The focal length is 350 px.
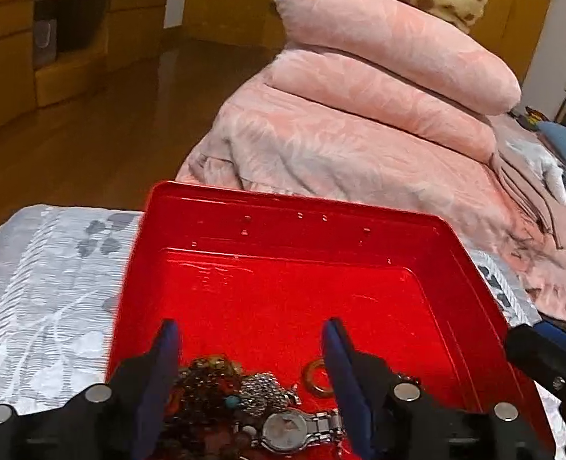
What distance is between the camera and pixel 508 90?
70.0 centimetres

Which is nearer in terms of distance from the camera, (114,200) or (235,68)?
(114,200)

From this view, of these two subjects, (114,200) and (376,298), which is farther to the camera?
(114,200)

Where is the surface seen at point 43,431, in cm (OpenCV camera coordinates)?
(-5.5, 4.8, 5.8)

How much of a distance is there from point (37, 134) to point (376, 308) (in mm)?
1563

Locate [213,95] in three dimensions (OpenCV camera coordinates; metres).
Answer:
(-0.400, -0.805, 1.956)

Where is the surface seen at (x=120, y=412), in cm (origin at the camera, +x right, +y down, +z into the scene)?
(-3.7, 4.3, 6.8)

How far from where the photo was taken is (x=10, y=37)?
0.967m

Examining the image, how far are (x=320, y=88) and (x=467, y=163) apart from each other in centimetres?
42.0

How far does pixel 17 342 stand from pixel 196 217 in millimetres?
162

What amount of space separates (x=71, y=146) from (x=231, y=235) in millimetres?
1306

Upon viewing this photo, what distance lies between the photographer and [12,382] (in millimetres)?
154

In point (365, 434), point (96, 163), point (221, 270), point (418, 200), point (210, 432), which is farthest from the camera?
point (96, 163)

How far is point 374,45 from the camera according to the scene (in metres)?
0.705

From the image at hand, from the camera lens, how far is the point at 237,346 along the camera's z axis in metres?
0.230

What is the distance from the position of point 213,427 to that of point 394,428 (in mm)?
134

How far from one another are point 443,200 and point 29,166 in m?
1.353

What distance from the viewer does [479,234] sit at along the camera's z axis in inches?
27.14

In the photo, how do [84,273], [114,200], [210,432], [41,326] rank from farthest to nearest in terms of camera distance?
1. [114,200]
2. [84,273]
3. [41,326]
4. [210,432]

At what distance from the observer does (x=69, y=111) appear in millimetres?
1436

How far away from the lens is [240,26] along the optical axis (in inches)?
126.49

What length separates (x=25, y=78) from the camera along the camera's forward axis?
1.158 metres

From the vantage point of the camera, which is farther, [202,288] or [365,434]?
[202,288]
